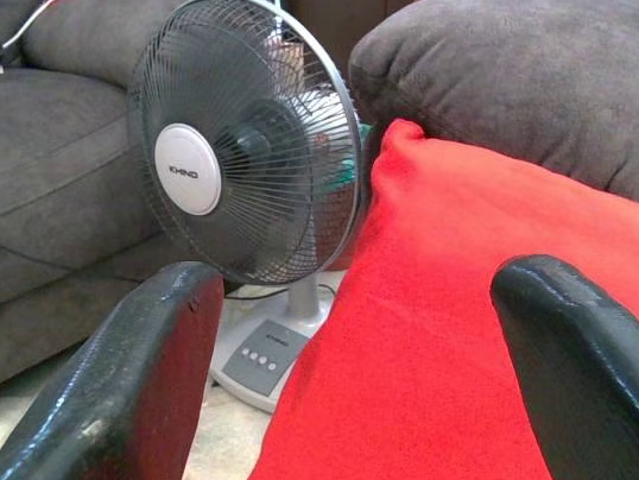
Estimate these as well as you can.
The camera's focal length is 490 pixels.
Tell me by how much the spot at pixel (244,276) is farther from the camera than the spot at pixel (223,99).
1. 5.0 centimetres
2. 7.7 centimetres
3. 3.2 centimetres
2. 7.7 centimetres
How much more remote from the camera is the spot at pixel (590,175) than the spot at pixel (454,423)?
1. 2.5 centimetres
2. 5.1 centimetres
2. 5.1 centimetres
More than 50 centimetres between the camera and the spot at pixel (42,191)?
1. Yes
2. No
1. Yes
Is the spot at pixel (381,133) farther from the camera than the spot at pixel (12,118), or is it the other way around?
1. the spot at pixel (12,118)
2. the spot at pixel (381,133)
1. the spot at pixel (12,118)
